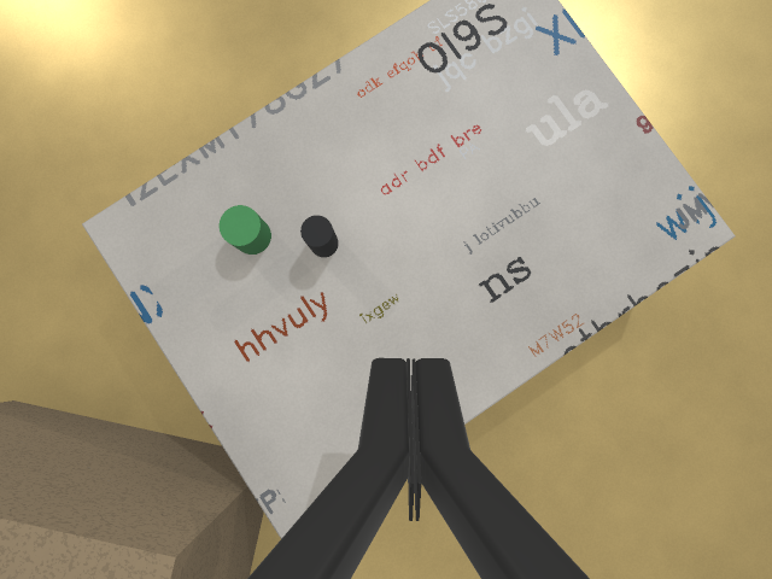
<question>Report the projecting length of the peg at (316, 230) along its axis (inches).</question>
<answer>approximately 0.8 inches</answer>
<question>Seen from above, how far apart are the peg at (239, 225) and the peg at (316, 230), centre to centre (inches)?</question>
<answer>approximately 1.0 inches</answer>
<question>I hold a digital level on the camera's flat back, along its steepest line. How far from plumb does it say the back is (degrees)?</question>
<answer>approximately 84 degrees</answer>
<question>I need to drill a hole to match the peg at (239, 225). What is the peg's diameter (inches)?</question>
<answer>approximately 0.5 inches</answer>
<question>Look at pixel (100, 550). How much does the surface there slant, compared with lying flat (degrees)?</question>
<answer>approximately 0 degrees</answer>
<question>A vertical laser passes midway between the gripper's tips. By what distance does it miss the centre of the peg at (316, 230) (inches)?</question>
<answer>approximately 1.9 inches</answer>
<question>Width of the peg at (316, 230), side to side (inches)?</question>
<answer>approximately 0.4 inches</answer>
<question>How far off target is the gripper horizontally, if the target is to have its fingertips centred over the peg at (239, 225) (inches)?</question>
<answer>approximately 2.6 inches</answer>
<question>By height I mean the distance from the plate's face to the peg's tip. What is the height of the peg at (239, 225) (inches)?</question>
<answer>approximately 0.7 inches</answer>
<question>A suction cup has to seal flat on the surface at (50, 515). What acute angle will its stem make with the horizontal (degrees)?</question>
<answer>approximately 0 degrees</answer>
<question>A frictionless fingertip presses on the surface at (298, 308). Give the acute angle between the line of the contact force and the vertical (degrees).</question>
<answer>approximately 0 degrees</answer>
